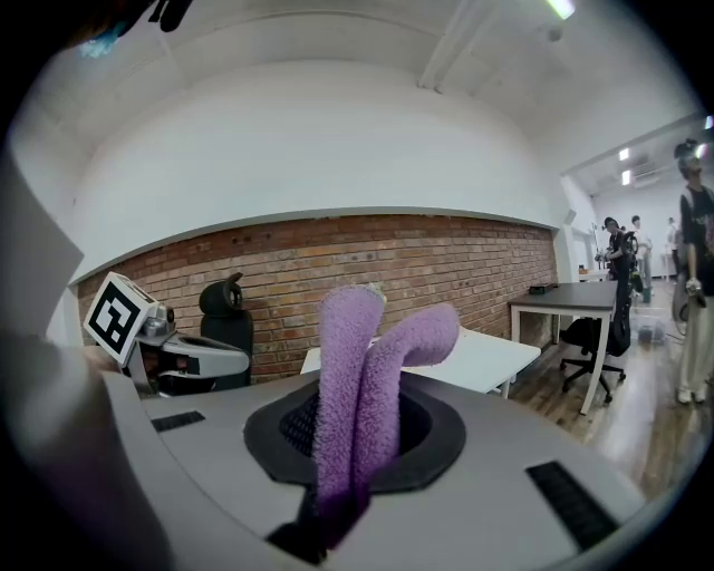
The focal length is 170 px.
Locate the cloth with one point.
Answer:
[355, 368]

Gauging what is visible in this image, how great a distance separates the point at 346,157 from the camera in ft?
2.502

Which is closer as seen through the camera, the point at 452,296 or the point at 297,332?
the point at 297,332

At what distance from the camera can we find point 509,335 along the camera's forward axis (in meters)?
1.119

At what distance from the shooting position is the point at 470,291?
3.421 feet

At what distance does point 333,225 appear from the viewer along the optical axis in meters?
0.888

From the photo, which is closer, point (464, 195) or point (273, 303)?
point (273, 303)

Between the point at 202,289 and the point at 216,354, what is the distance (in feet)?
3.031

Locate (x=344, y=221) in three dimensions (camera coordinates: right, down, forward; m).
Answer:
(-0.081, -0.353, 0.900)

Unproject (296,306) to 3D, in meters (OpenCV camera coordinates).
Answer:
(-0.323, 0.111, 0.835)

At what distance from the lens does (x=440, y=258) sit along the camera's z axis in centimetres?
100.6

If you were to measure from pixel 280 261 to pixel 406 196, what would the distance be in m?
0.752

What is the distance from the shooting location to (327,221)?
88.3 cm

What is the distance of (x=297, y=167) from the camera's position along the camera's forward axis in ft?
2.342

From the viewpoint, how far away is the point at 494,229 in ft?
3.703

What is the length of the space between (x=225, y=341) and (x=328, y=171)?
2.902ft

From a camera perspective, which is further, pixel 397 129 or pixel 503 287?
pixel 503 287

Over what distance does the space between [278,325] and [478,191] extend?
4.984 ft
